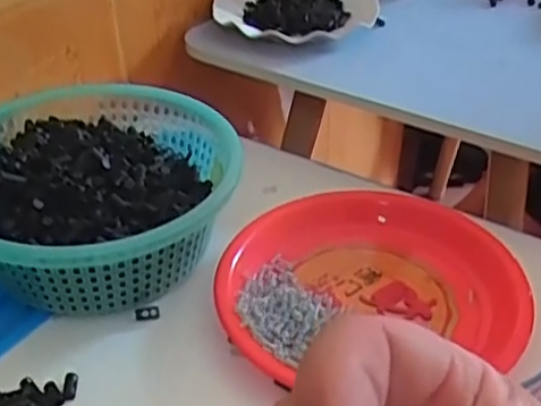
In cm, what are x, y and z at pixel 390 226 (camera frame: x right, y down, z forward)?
(10.7, 2.1, 65.8)

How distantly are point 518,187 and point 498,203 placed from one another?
48mm

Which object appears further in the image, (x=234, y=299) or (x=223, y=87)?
(x=223, y=87)

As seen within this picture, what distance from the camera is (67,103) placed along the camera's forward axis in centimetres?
71.2

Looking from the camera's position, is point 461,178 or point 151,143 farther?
point 461,178

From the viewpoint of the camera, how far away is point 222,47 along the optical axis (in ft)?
2.873

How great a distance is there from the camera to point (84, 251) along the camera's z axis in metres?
0.501

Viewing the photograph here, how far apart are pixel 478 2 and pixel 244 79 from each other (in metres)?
0.550

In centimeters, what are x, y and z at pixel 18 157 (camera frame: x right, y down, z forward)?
(-22.0, -4.0, 64.0)

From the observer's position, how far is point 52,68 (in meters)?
0.742

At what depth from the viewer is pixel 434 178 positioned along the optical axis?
7.607ft

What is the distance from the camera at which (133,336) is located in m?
0.569

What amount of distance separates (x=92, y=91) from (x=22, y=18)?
0.323 feet

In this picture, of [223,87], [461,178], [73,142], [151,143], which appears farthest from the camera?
[461,178]

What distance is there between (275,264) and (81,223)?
16.5cm

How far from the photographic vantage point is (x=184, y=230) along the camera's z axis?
0.546m

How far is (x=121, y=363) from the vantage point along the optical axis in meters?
0.545

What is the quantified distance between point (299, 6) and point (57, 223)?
0.499 meters

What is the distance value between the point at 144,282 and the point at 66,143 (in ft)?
0.542

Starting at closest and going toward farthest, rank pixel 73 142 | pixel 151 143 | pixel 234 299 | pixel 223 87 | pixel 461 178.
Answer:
1. pixel 234 299
2. pixel 73 142
3. pixel 151 143
4. pixel 223 87
5. pixel 461 178

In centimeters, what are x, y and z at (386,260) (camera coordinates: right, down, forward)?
(9.9, 4.9, 63.1)

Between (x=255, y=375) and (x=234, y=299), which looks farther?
(x=234, y=299)

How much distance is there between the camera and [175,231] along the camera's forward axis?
53.2 centimetres
